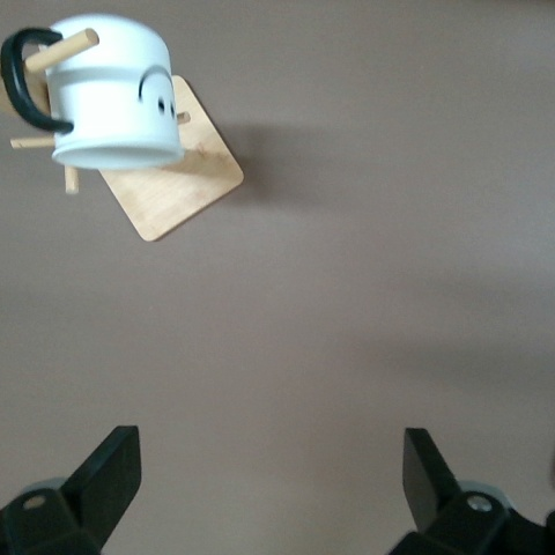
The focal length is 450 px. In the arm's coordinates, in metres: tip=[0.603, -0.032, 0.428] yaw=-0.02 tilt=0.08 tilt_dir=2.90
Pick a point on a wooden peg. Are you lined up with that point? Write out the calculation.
Wooden peg: pixel (86, 39)
Spot straight below the gripper: (319, 306)
Offset right in the image ≈ -0.116 m
Offset up in the image ≈ 0.197 m
Image right, in the arm's axes = (cos(yaw), sin(yaw)) = (cos(-0.02), sin(-0.02)) = (1.000, -0.020)
Image up, in the arm's axes = (-sin(yaw), cos(yaw)) = (0.020, 1.000)
Move = offset right * image right + offset up * image up = -0.116 * (1.000, -0.020) + 0.197 * (0.020, 1.000) = (-0.112, 0.199) m
Goal = tip + move = (0.603, -0.032) + (-0.112, 0.199) = (0.491, 0.167) m
Length of the move = sqrt((-0.112)^2 + 0.199^2) = 0.228 m
Lined up (within 0.02 m)? 0.228 >= 0.02, so no
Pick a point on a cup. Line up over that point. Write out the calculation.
Cup: pixel (112, 120)
Spot straight below the gripper: (319, 306)
Offset right in the image ≈ -0.125 m
Offset up in the image ≈ 0.165 m
Image right, in the arm's axes = (cos(yaw), sin(yaw)) = (cos(-0.02), sin(-0.02)) = (1.000, -0.020)
Image up, in the arm's axes = (-sin(yaw), cos(yaw)) = (0.020, 1.000)
Move = offset right * image right + offset up * image up = -0.125 * (1.000, -0.020) + 0.165 * (0.020, 1.000) = (-0.122, 0.168) m
Goal = tip + move = (0.603, -0.032) + (-0.122, 0.168) = (0.481, 0.136) m
Length of the move = sqrt((-0.122)^2 + 0.168^2) = 0.208 m
Already lined up (within 0.02 m)? 0.208 >= 0.02, so no
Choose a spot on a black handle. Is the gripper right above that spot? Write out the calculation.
Black handle: pixel (35, 35)
Spot straight below the gripper: (319, 306)
Offset right in the image ≈ -0.165 m
Offset up in the image ≈ 0.216 m
Image right, in the arm's axes = (cos(yaw), sin(yaw)) = (cos(-0.02), sin(-0.02)) = (1.000, -0.020)
Image up, in the arm's axes = (-sin(yaw), cos(yaw)) = (0.020, 1.000)
Move = offset right * image right + offset up * image up = -0.165 * (1.000, -0.020) + 0.216 * (0.020, 1.000) = (-0.161, 0.219) m
Goal = tip + move = (0.603, -0.032) + (-0.161, 0.219) = (0.442, 0.187) m
Length of the move = sqrt((-0.161)^2 + 0.219^2) = 0.272 m
Lined up (within 0.02 m)? 0.272 >= 0.02, so no
